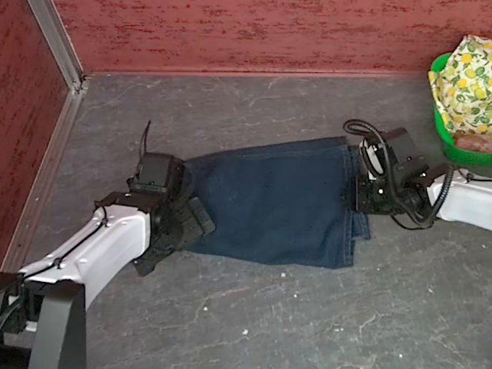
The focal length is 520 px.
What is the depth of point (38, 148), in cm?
111.8
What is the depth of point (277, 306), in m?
0.891
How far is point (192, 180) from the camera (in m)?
0.794
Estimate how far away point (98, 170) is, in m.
1.068
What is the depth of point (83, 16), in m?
1.145
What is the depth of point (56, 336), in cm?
44.4
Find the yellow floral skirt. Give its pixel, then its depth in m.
(490, 89), 1.148 m
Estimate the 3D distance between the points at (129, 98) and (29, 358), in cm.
80.7
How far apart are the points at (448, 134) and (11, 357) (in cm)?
80.3
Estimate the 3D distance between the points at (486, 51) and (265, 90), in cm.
49.6
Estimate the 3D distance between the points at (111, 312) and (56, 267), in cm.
43.5
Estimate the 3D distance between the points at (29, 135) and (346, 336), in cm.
74.7
